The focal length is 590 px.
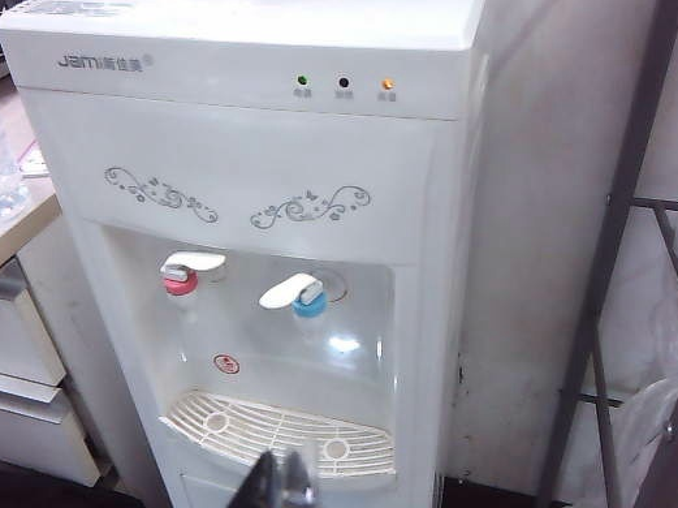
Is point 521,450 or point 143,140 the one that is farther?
point 521,450

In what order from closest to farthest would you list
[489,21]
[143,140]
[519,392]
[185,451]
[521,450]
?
[143,140], [489,21], [185,451], [519,392], [521,450]

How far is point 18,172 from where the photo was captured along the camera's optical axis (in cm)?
57.0

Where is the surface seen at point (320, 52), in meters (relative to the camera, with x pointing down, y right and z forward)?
(-0.109, -0.010, 0.318)

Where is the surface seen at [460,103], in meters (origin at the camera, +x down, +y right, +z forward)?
(-0.081, 0.065, 0.316)

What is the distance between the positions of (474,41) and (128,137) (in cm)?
22.6

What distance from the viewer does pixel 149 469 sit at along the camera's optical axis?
2.748 feet

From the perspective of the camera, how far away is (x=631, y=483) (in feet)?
2.07

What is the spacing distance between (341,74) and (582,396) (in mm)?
644

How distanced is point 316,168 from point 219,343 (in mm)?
253

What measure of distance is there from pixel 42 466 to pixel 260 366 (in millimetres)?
383

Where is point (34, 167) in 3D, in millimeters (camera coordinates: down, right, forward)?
(-94, -330, 637)

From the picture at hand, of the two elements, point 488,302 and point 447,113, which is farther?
point 488,302

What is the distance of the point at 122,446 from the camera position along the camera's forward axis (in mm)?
773

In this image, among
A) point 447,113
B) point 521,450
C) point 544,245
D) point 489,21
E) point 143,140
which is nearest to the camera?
point 447,113

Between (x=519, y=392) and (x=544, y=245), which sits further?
(x=519, y=392)

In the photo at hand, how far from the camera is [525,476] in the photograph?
0.96 meters

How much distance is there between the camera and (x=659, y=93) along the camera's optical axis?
0.55 m

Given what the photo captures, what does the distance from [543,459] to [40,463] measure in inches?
27.89

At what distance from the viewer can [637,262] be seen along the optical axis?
671mm

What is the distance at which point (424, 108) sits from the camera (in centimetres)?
32.1

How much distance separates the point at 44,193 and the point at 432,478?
464mm

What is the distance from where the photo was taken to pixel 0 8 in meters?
1.00
